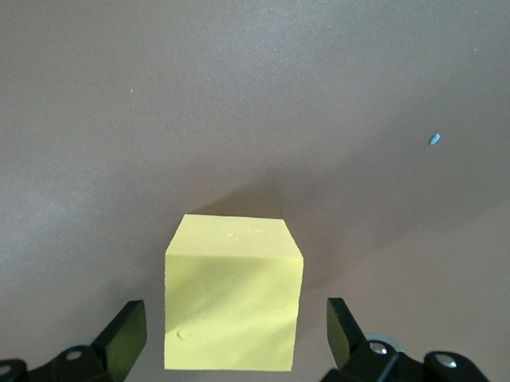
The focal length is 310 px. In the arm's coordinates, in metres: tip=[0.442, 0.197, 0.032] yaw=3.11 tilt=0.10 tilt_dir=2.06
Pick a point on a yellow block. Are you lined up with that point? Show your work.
Yellow block: at (233, 290)
Going straight down, the gripper lands at: (236, 304)
Offset right in the picture ≈ -0.001 m
Offset up in the picture ≈ 0.019 m
Picture right, in the arm's axes = (cos(yaw), sin(yaw)) = (cos(3.11), sin(3.11)) = (-1.000, 0.032)
Picture up, in the arm's axes = (-sin(yaw), cos(yaw)) = (-0.032, -1.000)
Move = offset right * picture right + offset up * picture up = -0.001 * (-1.000, 0.032) + 0.019 * (-0.032, -1.000) = (0.000, -0.019) m
Target = tip + move = (0.442, 0.197) + (0.000, -0.019) = (0.442, 0.178) m
Distance to move = sqrt(0.000^2 + (-0.019)^2) = 0.019 m
Lined up (within 0.02 m)? 0.019 < 0.02, so yes
